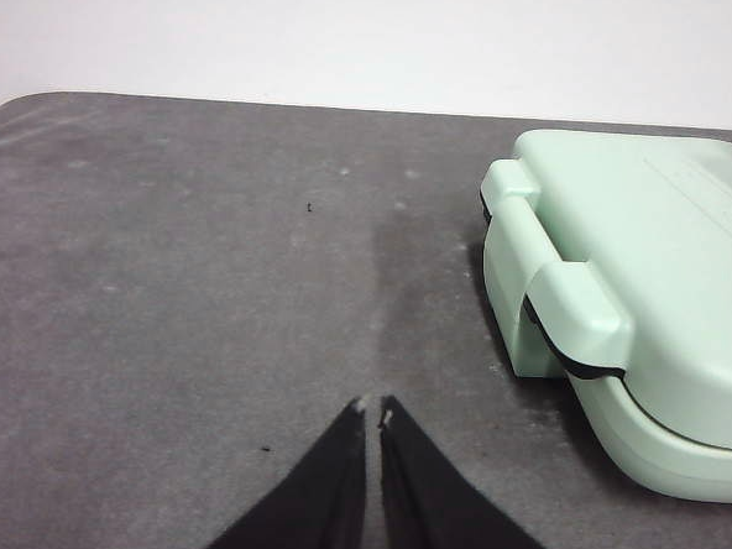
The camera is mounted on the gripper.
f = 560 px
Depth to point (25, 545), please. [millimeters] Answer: Approximately 212 mm.
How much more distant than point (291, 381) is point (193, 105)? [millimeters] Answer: Estimated 377 mm.
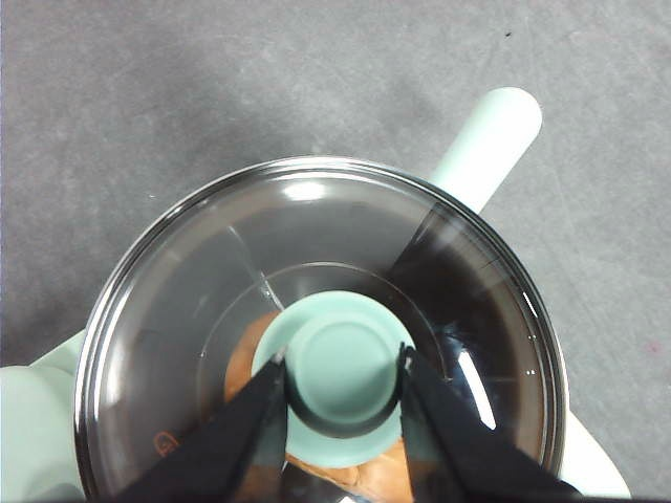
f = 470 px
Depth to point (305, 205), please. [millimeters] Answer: Approximately 172 mm.
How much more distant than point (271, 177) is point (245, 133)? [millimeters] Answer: Estimated 172 mm.
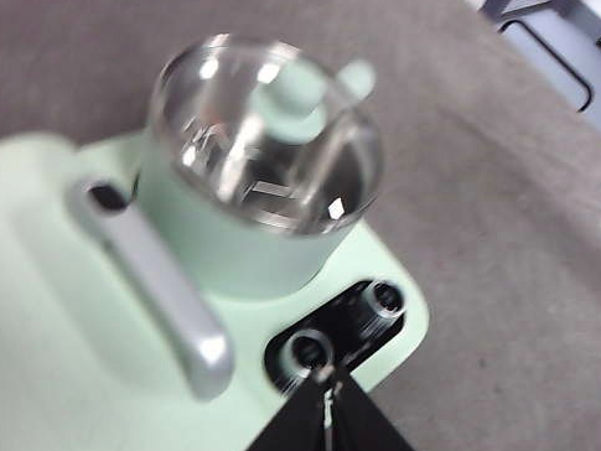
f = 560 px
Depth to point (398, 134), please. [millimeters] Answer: Approximately 663 mm.
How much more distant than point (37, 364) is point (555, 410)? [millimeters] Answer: Estimated 218 mm.
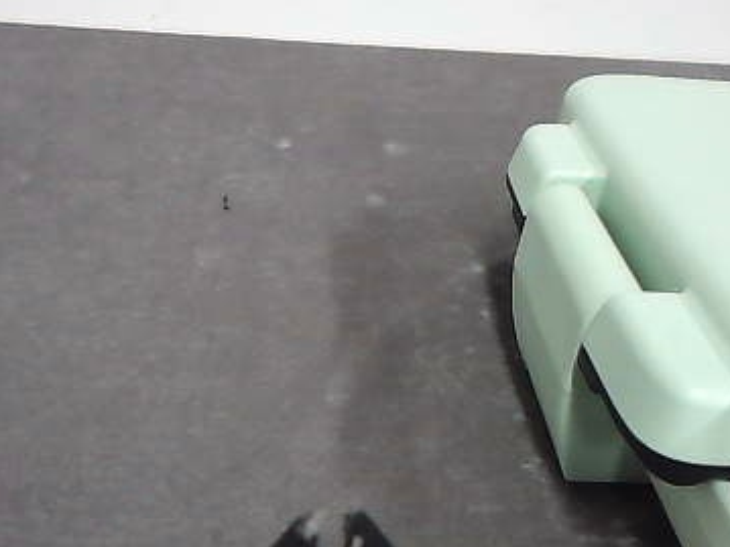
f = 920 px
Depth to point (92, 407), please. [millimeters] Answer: Approximately 317 mm.
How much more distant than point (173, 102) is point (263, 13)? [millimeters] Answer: Estimated 119 mm.
